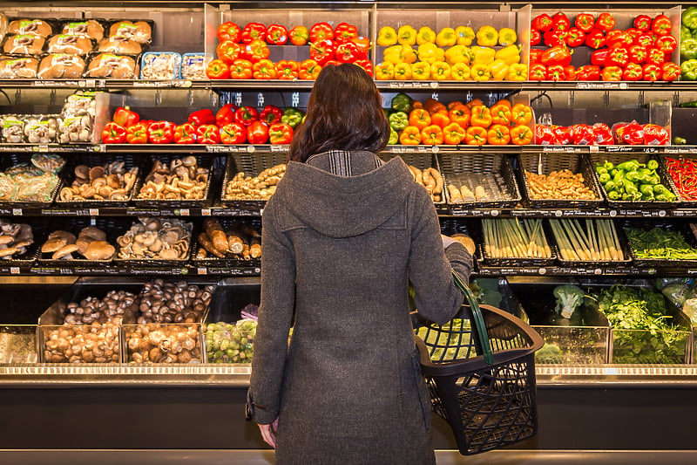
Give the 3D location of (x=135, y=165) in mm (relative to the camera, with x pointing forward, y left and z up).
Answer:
(4078, 1444, 455)

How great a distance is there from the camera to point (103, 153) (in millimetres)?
4141

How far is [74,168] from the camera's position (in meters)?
3.95

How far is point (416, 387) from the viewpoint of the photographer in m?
1.74

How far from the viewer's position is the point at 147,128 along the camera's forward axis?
373 cm

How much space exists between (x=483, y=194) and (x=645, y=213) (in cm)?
95

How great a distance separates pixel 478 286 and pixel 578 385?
96 centimetres

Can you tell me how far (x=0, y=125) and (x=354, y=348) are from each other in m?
3.29

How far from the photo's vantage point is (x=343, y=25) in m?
3.86

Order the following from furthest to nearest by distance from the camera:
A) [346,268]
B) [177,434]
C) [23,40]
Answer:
[23,40] > [177,434] > [346,268]

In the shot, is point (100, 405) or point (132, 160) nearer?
point (100, 405)

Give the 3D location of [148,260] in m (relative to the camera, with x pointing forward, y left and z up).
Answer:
(3.63, 1.21, -0.17)

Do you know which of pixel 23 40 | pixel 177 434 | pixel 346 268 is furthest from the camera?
pixel 23 40

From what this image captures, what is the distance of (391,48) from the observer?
384 cm

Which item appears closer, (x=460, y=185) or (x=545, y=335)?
(x=545, y=335)

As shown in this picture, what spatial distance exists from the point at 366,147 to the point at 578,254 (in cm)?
257

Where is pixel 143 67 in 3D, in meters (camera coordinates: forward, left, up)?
(3.87, 1.32, 1.06)

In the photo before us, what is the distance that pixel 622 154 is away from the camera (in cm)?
403

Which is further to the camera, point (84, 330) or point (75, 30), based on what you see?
point (75, 30)

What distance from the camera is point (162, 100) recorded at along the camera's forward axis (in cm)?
423

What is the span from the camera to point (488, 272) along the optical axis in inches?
143

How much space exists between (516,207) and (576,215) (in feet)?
1.17

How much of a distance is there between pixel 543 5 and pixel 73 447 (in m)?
3.79
